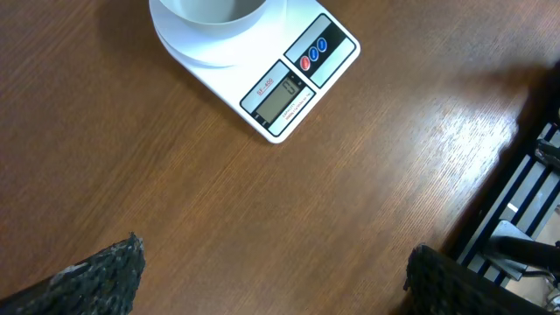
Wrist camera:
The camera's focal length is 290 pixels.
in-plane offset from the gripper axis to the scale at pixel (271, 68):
left: 1.0 cm; up: 2.4 cm
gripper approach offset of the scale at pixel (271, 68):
24.8 cm
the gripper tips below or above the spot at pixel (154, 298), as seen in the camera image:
above
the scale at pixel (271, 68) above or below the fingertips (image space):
above
